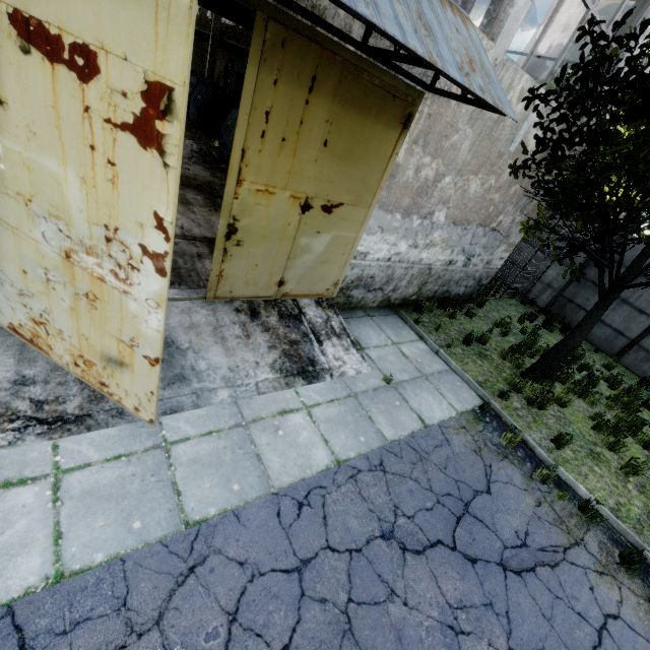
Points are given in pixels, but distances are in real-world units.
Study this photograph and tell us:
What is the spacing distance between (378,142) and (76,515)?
20.2 ft

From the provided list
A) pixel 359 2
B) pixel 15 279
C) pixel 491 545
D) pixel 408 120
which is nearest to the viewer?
pixel 359 2

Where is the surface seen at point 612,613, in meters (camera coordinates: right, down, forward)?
(3.69, 3.70, 4.16)

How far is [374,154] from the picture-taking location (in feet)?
17.7

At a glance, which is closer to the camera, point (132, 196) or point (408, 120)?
point (132, 196)

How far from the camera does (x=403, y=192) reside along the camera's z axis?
6316 mm

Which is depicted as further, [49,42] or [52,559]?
[52,559]

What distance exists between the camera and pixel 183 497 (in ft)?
11.5

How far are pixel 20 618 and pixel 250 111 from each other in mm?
5345

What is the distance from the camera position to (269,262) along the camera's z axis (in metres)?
5.75

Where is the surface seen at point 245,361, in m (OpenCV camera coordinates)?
(-1.27, 0.58, 5.20)

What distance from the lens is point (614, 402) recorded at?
8.68 meters

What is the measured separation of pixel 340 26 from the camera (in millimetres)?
4004

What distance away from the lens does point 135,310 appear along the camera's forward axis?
2785 millimetres

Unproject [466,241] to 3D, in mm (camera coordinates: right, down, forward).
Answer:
(3736, -2210, 8570)

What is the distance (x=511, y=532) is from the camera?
4578mm

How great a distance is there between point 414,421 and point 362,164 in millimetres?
4470

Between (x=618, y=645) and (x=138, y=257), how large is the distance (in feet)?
22.0

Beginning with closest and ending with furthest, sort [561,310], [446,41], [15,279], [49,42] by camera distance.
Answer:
[49,42] → [15,279] → [446,41] → [561,310]

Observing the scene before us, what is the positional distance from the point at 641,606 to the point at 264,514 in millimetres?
5273

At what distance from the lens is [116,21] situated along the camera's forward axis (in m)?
1.79

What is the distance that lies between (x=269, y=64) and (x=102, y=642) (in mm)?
5814

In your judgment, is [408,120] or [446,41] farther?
[408,120]
